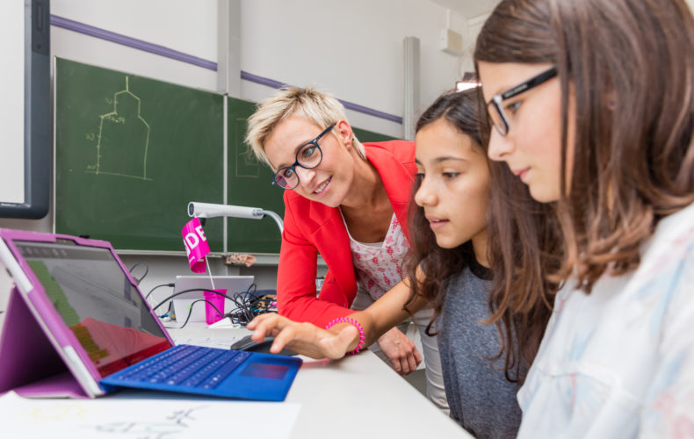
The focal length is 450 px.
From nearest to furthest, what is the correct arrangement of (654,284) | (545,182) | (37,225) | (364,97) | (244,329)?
(654,284), (545,182), (244,329), (37,225), (364,97)

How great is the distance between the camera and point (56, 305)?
0.57 metres

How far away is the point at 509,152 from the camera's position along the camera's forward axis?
1.92 feet

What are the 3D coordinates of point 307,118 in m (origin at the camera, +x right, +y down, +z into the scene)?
(-0.11, -0.30, 1.33)

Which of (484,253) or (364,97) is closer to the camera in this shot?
(484,253)

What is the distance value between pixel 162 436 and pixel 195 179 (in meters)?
2.27

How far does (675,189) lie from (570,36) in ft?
0.63

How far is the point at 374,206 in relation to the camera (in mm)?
1475

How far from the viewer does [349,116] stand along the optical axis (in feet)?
11.6

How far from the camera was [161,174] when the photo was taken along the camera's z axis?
2.45m

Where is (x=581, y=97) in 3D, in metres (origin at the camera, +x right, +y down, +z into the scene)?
(0.25, -0.13, 0.48)

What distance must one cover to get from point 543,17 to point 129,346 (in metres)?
0.74

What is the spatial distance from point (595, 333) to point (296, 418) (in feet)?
1.09

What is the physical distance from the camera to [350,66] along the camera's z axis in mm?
3510

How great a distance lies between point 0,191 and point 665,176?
236 cm

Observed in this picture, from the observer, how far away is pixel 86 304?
2.14 feet

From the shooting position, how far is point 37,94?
201cm

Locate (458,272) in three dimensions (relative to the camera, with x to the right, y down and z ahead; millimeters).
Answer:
(251, 120, 1019)

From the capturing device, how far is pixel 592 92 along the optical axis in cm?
47

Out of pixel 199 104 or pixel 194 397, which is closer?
pixel 194 397

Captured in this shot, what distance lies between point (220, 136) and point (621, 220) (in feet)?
8.15

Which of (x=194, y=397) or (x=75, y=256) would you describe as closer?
(x=194, y=397)

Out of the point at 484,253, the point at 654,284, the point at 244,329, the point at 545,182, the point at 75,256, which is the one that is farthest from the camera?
the point at 244,329
